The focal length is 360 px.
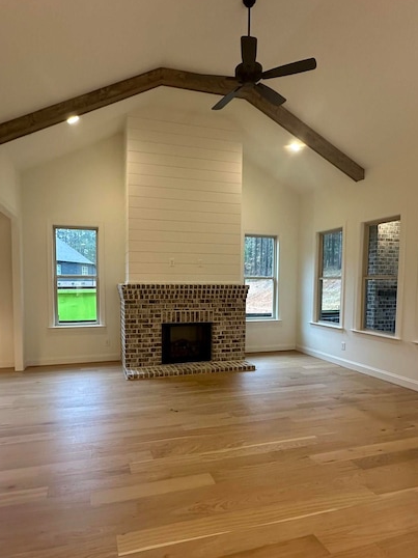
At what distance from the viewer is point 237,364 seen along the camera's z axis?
550 centimetres

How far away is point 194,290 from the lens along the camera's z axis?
5.62 metres

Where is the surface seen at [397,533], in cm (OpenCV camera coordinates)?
(102, 139, 190)

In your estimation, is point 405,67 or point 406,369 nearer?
point 405,67

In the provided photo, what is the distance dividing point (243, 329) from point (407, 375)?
2374 millimetres

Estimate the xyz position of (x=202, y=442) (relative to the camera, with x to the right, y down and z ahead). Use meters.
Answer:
(-0.05, 1.37, 2.93)

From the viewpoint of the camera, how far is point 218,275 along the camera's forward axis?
5.84 meters

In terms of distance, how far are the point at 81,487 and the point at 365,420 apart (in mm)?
2635

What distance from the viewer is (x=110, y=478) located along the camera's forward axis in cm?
237

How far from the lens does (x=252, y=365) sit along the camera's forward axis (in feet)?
18.1

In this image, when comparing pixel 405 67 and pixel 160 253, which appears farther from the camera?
pixel 160 253

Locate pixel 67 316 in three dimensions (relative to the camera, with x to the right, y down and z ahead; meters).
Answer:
(-2.33, 0.65, 5.88)

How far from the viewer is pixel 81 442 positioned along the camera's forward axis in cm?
292

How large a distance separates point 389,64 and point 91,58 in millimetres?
2944

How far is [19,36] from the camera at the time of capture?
114 inches

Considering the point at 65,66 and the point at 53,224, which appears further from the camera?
the point at 53,224

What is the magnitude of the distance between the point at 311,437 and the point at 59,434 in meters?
2.20

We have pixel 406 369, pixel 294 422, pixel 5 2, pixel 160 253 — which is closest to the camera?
pixel 5 2

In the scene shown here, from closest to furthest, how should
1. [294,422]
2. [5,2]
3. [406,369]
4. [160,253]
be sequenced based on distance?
[5,2] → [294,422] → [406,369] → [160,253]

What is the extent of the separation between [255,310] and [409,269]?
2817 millimetres

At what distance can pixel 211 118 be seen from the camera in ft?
18.9

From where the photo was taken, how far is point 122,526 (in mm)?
1902

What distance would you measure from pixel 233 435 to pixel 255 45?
3.35m
